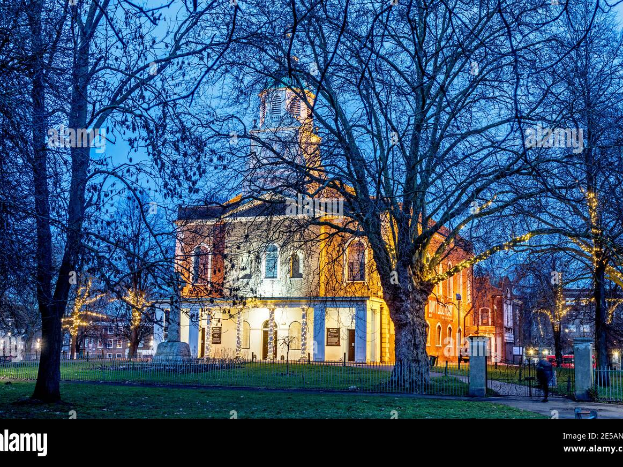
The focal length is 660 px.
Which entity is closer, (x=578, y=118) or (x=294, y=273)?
(x=578, y=118)

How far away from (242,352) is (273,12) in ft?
125

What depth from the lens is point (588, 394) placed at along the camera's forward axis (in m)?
22.6

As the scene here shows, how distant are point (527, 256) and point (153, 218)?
14.8 m

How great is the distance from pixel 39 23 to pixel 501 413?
45.7ft

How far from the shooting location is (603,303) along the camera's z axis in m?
30.4

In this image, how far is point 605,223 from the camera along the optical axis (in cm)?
2428

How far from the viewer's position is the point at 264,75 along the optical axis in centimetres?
2077

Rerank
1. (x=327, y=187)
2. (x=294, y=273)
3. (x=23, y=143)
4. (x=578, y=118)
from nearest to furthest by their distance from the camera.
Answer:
(x=23, y=143)
(x=578, y=118)
(x=327, y=187)
(x=294, y=273)

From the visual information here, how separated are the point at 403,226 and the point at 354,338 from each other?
2742 centimetres

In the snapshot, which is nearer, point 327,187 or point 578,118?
point 578,118

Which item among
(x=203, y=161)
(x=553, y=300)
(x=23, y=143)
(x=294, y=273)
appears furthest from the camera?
(x=294, y=273)

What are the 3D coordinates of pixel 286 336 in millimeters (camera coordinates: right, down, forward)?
(-1918, 8027, 51134)

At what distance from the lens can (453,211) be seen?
23.1 metres

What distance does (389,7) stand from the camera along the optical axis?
217 inches

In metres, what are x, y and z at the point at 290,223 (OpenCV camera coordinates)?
(-0.75, -0.38, 23.71)

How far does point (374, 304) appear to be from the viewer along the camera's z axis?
50.8m

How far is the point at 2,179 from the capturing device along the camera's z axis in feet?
31.6

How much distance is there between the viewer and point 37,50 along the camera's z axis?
10.2 metres

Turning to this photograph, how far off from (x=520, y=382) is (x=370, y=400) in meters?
13.4

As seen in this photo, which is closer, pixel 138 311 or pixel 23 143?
pixel 23 143

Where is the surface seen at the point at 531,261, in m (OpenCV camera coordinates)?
(8.60, 1.08, 25.62)

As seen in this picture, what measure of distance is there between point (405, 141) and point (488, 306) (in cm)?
5657
